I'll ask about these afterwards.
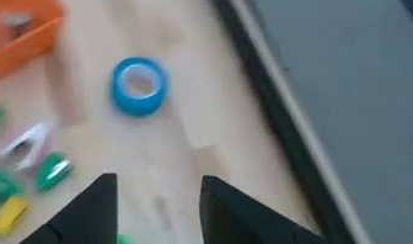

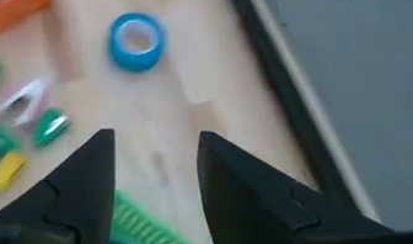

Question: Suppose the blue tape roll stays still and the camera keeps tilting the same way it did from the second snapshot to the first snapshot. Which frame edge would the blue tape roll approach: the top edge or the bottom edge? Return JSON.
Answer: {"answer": "the bottom edge"}

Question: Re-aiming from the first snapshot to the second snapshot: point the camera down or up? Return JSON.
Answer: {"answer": "down"}

